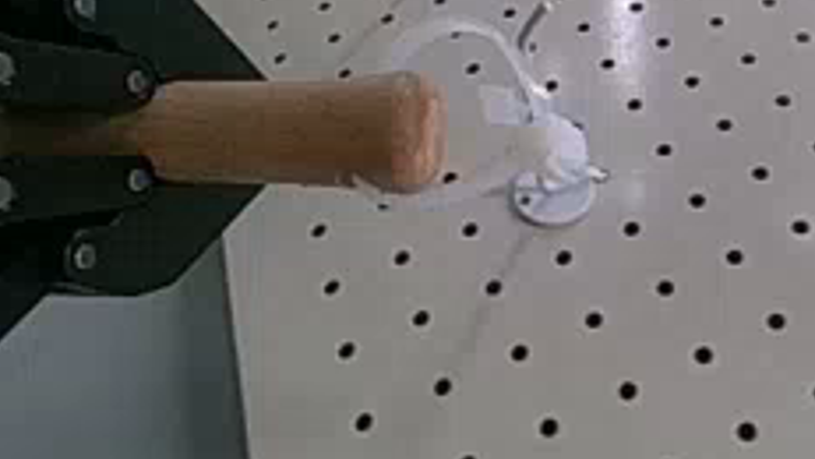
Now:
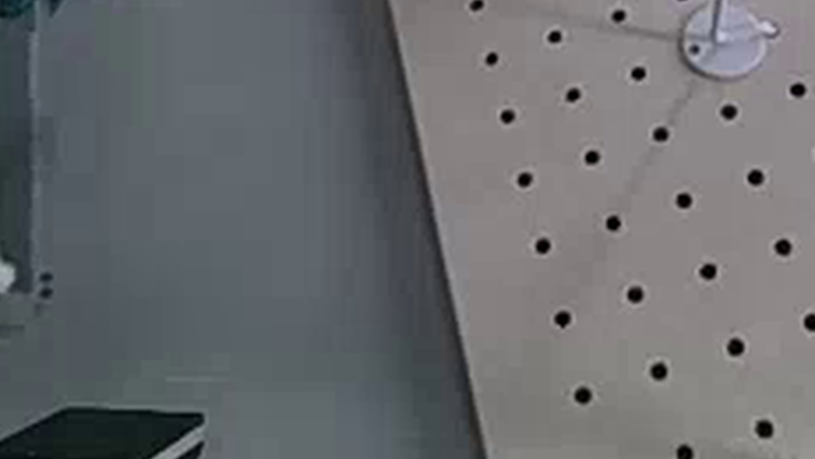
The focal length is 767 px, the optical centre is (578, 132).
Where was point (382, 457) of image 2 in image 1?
out of view
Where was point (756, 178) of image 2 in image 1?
[595, 321]
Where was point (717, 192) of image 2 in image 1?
[555, 340]
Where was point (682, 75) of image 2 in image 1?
[515, 227]
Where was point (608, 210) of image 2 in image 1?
[437, 372]
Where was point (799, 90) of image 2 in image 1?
[633, 230]
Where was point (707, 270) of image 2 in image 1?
[548, 428]
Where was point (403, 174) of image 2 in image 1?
[220, 371]
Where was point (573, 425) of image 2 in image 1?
out of view
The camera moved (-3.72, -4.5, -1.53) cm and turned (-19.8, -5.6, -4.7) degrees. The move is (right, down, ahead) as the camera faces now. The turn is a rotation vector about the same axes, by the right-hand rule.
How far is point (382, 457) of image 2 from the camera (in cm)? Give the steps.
Same point in image 1: out of view, so can't triangulate
Estimated depth ≈ 30.8 cm
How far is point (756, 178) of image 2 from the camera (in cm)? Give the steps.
Same point in image 1: (595, 321)
Lens distortion: small
Corrected for the turn = (595, 321) rotated by (19.8, 5.6, 4.7) degrees = (665, 56)
Shift in y = 56 − 178 = -122 px
Pixels from centre = 56 − 132 = -76 px
Depth = (focal length × move down − pixels from centre × move ahead) ÷ shift = (767 × (-4.5) − (-76) × (-1.53)) ÷ (-122) = (-3451.5 − 116.28) ÷ (-122) = -3567.78 ÷ (-122) = 29.2 cm
